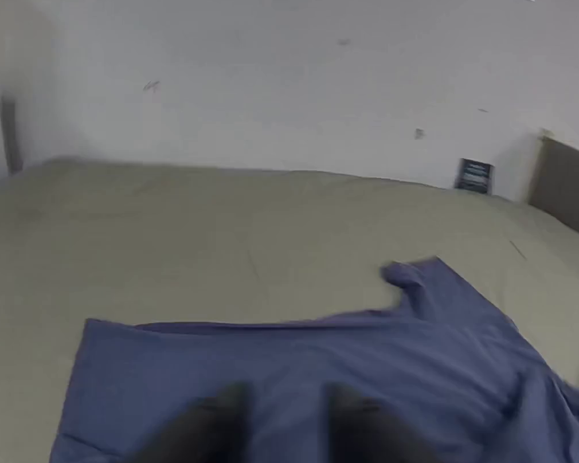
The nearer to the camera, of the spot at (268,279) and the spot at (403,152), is the spot at (268,279).
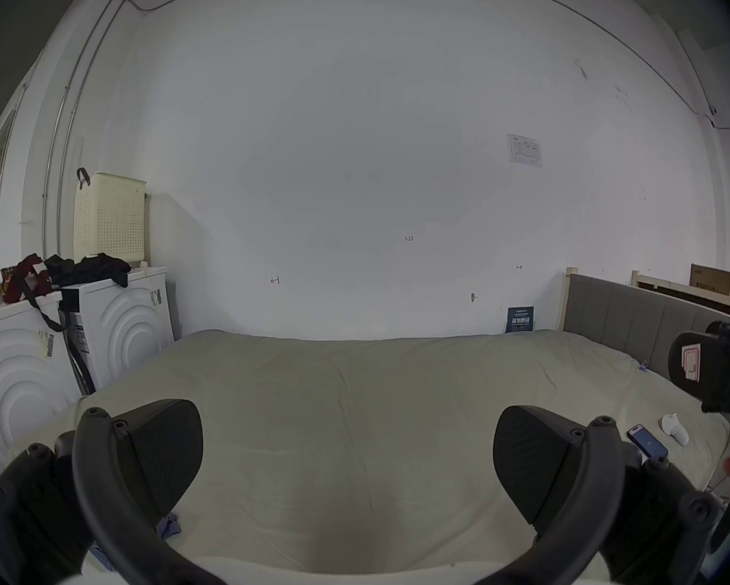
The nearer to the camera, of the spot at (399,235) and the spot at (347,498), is the spot at (347,498).
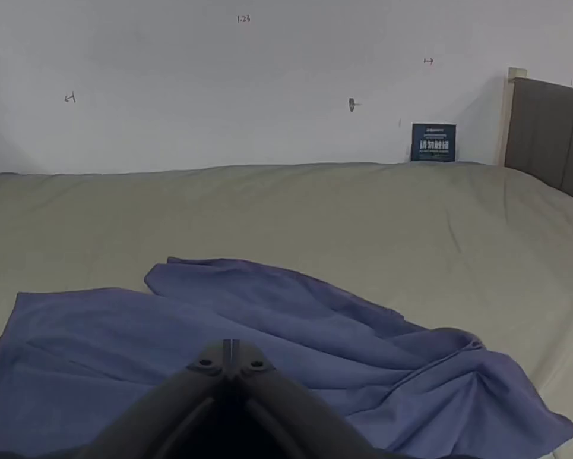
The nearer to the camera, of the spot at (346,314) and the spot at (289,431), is the spot at (289,431).
